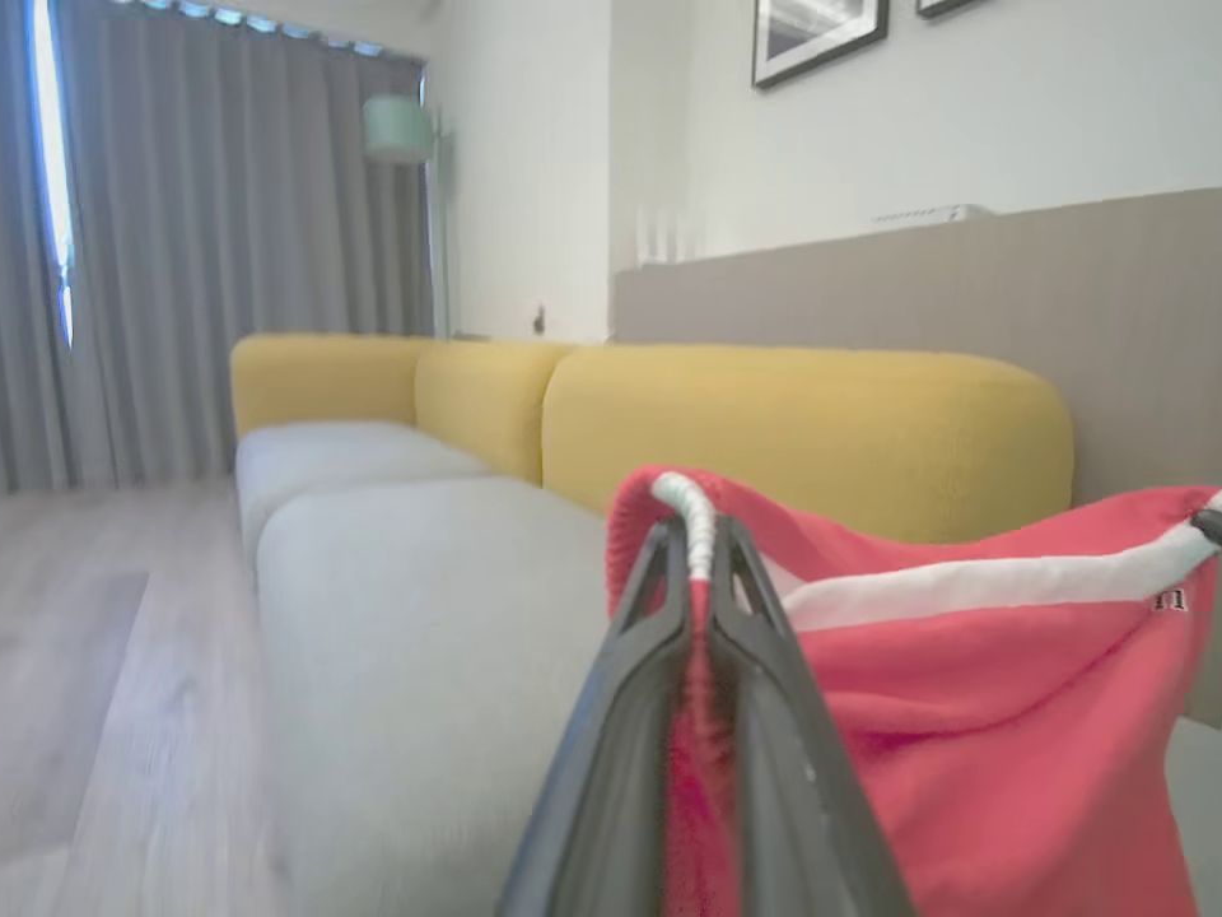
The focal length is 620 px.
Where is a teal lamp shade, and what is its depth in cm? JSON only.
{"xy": [392, 112], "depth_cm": 260.5}
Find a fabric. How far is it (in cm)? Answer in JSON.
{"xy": [251, 231], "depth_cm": 280.4}
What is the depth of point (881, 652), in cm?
13.7
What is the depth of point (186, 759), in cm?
98.7
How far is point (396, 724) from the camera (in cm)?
53.1
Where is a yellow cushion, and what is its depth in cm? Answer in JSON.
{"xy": [913, 443], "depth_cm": 72.6}
